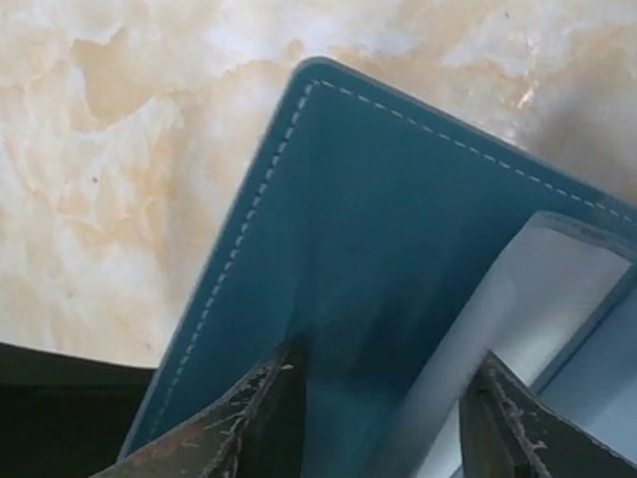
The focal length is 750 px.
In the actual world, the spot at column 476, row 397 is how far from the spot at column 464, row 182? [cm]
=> It's about 4.0 cm.
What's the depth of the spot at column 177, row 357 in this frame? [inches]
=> That's 6.0 in.
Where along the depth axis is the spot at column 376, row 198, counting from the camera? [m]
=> The camera is 0.137 m from the spot at column 376, row 198.
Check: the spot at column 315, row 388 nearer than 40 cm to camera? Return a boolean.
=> True
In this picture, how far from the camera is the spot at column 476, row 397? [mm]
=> 115 mm, roughly.
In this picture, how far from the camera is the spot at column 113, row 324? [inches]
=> 10.5 in, roughly.
